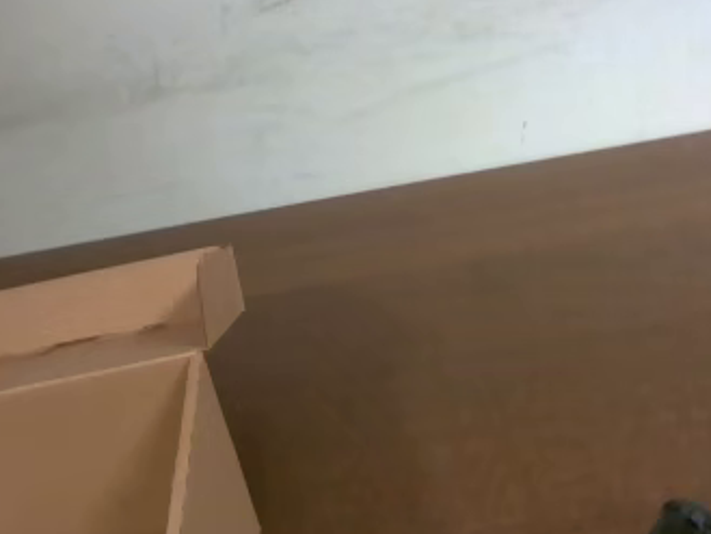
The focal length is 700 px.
What depth would a depth sensor at the camera report for the point at (189,204)? (Unit: inches) Reply in plain English. 24.9 inches or so.
Could you estimate how far the point at (558,351) is from the camera? (Unit: inches) Reply in plain English. Looks like 15.5 inches.
What depth does the camera see the point at (437,87) at? (Unit: inches) Reply in plain English. Around 23.3 inches.
Does the point at (57,96) lie beyond 50 inches of the camera? nope
Estimate depth: the point at (217,163). (Unit: inches) Reply in plain English. Estimated at 24.3 inches.
Need depth of the point at (336,68) from the camera. (Unit: inches) Reply in plain English. About 22.9 inches from the camera.
